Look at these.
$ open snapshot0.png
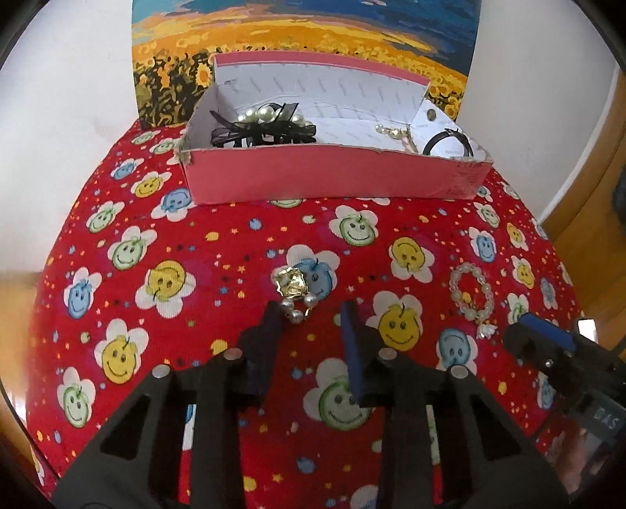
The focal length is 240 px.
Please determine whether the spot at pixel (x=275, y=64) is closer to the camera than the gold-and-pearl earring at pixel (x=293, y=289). No
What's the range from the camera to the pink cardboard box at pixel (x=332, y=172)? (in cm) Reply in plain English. Depth: 15.8 cm.
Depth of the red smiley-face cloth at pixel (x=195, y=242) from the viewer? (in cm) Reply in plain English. About 14.4 cm from the camera.
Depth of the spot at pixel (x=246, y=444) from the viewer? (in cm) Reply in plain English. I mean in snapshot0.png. Depth: 8.1 cm.
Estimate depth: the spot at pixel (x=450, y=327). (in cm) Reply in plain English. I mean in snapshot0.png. It's 12.6 cm away.
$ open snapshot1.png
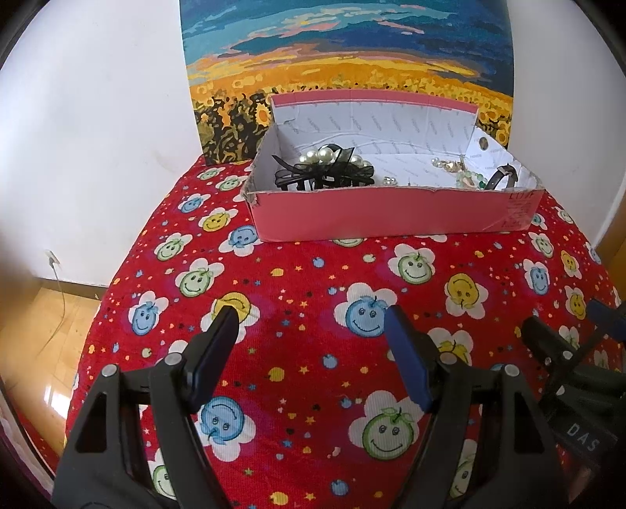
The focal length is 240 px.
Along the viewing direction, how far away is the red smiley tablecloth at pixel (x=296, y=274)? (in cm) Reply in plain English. That's 16.7 cm.
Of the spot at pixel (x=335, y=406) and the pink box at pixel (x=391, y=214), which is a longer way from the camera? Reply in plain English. The pink box at pixel (x=391, y=214), by depth.
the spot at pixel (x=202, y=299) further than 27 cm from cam No
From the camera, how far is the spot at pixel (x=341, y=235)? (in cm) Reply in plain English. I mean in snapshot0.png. Estimated at 16.0 cm.
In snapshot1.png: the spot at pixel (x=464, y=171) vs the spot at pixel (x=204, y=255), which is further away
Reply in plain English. Farther: the spot at pixel (x=464, y=171)
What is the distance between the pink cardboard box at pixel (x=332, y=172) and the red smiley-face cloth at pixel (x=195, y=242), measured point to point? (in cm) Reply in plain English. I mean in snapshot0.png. I'd say 10.3 cm.
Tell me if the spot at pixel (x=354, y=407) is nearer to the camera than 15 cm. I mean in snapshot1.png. Yes
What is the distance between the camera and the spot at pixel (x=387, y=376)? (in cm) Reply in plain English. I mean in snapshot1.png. It's about 11.2 cm away.
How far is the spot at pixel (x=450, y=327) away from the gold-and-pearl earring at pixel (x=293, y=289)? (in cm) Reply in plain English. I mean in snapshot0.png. That's roughly 10.1 cm.
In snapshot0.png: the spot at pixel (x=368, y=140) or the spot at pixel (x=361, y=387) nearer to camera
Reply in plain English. The spot at pixel (x=361, y=387) is the nearer one.
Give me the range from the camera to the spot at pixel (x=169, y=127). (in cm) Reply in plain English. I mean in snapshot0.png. Estimated at 24.7 cm.
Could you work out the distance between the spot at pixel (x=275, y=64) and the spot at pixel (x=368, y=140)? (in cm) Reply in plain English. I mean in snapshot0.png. Around 14.0 cm, point to point.
